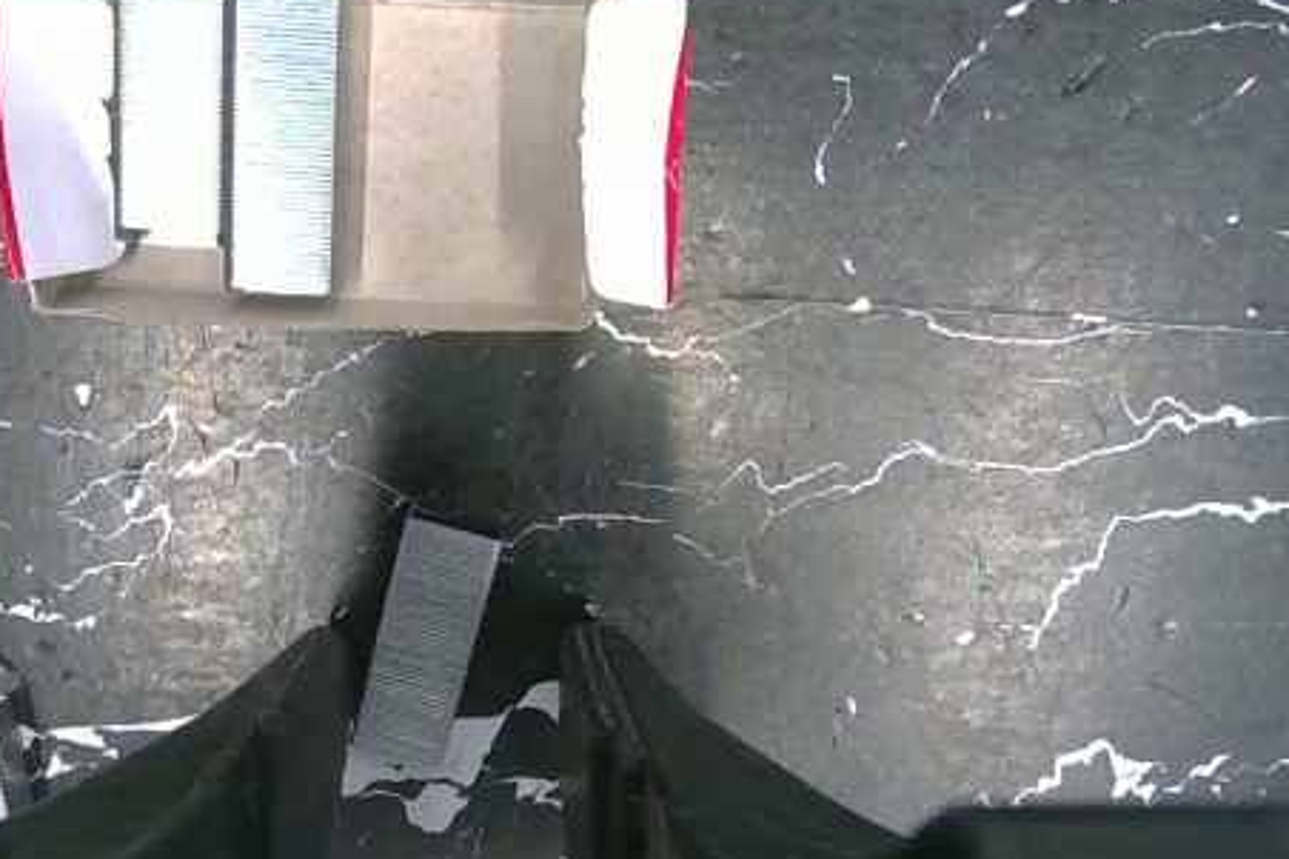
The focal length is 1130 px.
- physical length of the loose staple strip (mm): 35
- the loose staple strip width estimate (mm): 13
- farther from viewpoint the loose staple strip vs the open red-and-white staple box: loose staple strip
